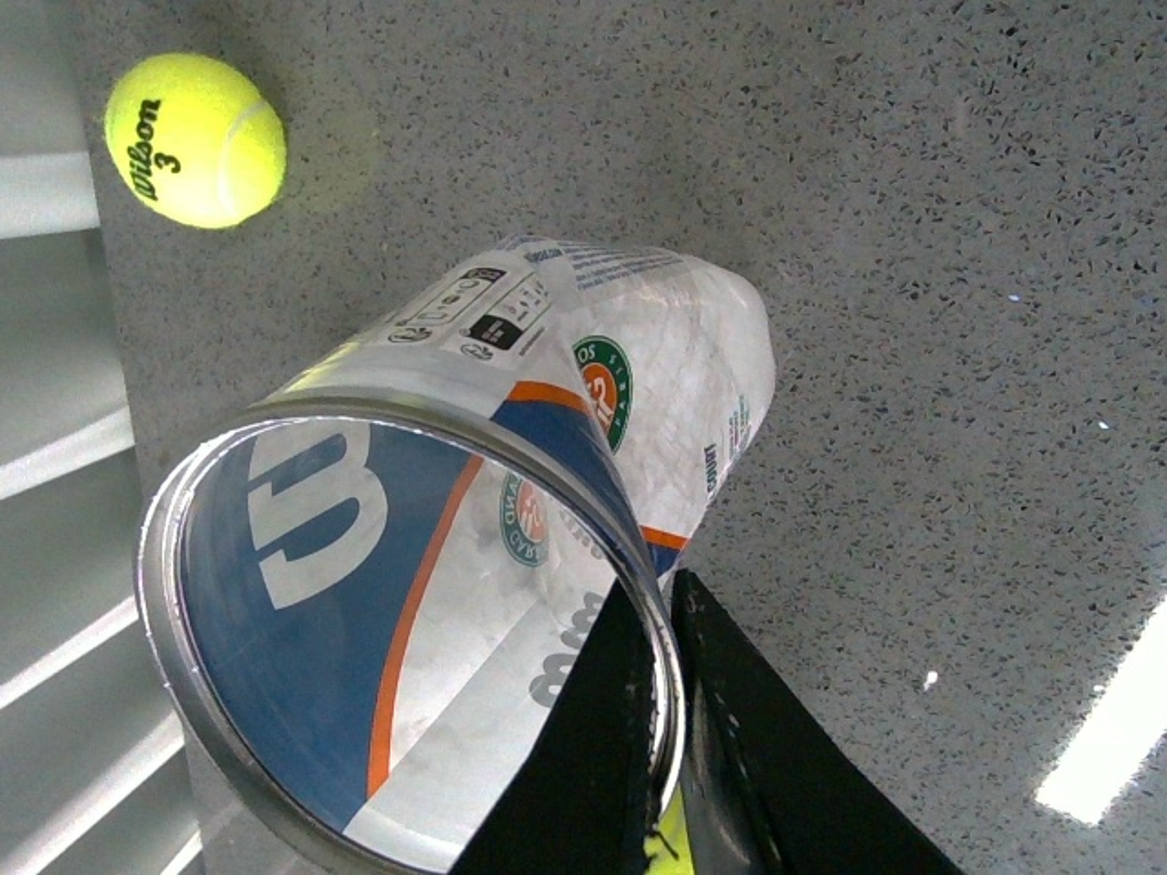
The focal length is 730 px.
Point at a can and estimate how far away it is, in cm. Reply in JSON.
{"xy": [414, 651], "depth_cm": 12.4}
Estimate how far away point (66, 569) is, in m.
0.465
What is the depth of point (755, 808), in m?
0.061
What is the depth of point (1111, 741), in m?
0.285
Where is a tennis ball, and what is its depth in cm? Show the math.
Position in the image: (192, 132)
Endpoints: (132, 190), (256, 91)
Span in pixels = sqrt((256 - 132)**2 + (190 - 91)**2) = 159 px
Physical span ~ 6.7 cm
Distance from the camera = focal length * physical span / span in pixels = 730 * 6.7 / 159 = 30.8 cm
